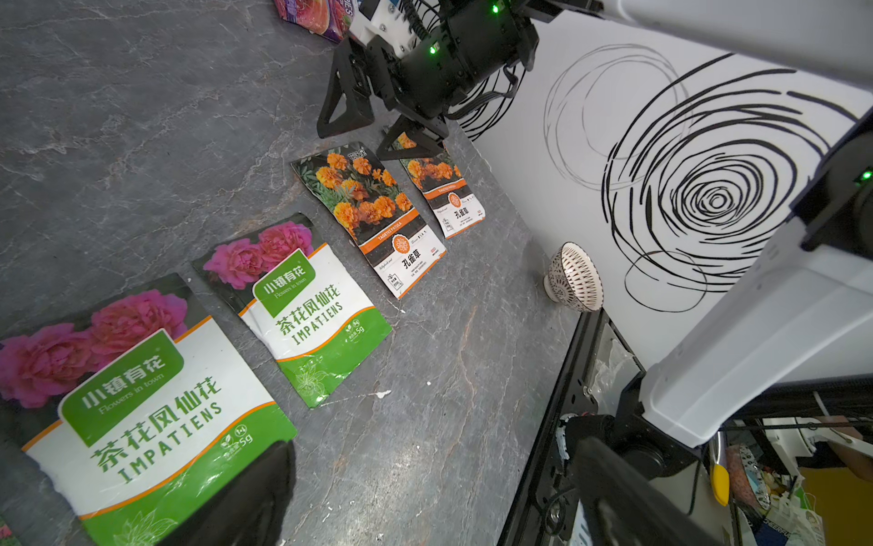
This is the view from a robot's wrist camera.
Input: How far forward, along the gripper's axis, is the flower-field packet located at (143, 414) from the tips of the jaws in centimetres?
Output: 7.2
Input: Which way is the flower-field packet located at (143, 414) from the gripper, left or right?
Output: left
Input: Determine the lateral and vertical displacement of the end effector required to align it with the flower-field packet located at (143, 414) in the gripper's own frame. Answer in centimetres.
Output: 18.2 left and 7.1 down
